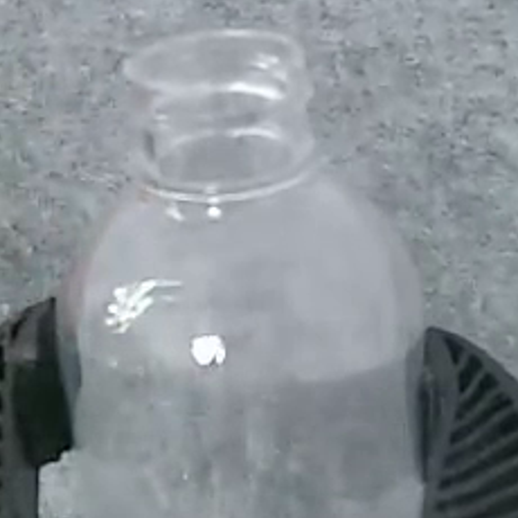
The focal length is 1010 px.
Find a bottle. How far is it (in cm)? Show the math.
Location: (185, 429)
Endpoints: (66, 370), (415, 370)
Span in pixels = 415 - 66 = 349 px
Physical span ≈ 4.5 cm
Distance = focal length * physical span / span in pixels = 1010 * 4.5 / 349 = 13.0 cm
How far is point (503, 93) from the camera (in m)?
0.267
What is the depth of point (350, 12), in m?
0.281
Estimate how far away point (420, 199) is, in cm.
25.1
